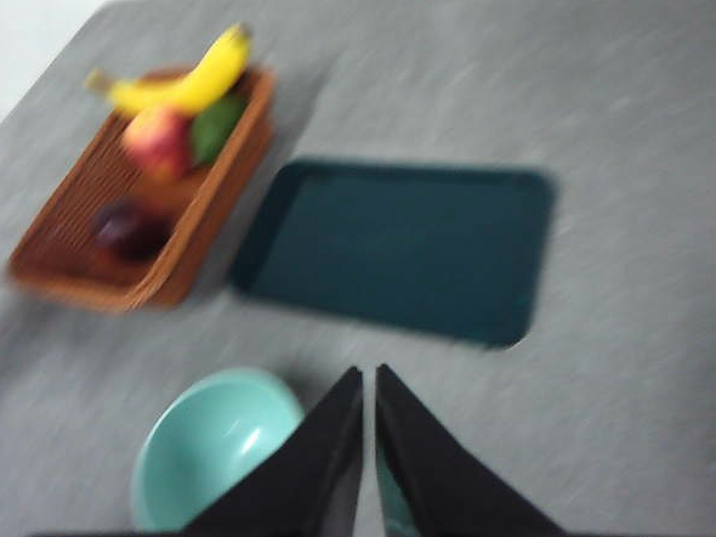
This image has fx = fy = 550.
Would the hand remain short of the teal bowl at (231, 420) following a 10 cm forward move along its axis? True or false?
True.
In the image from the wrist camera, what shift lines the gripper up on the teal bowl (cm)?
Left 9.8 cm / down 18.4 cm.
